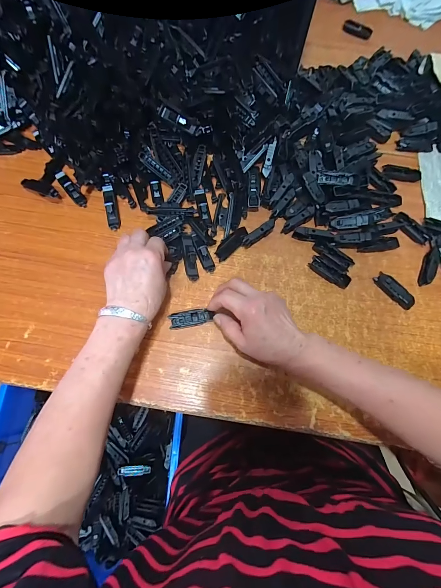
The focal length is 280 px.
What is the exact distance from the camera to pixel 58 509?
0.242 meters

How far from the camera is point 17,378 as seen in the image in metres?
0.383

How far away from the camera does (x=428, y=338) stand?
1.370ft

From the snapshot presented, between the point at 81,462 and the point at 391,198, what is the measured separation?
0.576 m

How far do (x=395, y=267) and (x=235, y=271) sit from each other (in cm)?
26.3

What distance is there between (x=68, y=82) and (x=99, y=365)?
472 millimetres

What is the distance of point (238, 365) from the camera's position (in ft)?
1.314

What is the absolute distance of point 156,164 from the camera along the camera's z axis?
47.8cm

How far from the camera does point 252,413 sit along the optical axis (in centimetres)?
37.9

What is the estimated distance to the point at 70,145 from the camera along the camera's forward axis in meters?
0.474

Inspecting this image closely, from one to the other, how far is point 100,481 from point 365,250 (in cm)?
74.2

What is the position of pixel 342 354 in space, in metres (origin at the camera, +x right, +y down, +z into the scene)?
(0.140, 0.070, 0.322)

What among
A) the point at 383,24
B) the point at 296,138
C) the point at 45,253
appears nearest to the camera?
the point at 45,253

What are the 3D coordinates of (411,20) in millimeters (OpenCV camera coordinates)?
(438, -626, 643)

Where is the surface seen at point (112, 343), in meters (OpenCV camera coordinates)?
(-0.119, 0.054, 0.310)

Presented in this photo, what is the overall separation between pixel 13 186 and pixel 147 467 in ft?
2.144

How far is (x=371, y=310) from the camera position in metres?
0.432

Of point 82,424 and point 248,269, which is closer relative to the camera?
point 82,424

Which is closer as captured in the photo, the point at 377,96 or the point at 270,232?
the point at 270,232

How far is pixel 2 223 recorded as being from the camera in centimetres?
45.8

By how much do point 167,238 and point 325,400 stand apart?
1.078ft

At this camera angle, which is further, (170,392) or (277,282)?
(277,282)

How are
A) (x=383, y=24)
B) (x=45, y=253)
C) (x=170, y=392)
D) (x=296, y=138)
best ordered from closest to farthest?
1. (x=170, y=392)
2. (x=45, y=253)
3. (x=296, y=138)
4. (x=383, y=24)
